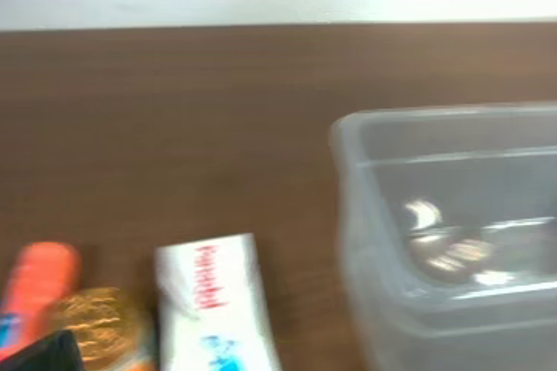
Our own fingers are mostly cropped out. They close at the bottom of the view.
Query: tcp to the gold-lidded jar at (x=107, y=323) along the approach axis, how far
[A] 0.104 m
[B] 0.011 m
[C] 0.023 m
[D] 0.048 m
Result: [A] 0.104 m
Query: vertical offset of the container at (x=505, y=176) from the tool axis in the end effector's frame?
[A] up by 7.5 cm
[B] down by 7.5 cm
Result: [B] down by 7.5 cm
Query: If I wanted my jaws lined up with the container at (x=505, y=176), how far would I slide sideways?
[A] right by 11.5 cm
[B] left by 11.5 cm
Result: [A] right by 11.5 cm
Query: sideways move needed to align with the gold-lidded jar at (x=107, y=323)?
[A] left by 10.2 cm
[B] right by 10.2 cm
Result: [A] left by 10.2 cm
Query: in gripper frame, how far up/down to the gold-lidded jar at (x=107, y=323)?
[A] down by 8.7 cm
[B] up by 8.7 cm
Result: [A] down by 8.7 cm
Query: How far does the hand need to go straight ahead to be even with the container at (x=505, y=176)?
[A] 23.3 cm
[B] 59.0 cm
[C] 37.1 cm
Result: [A] 23.3 cm
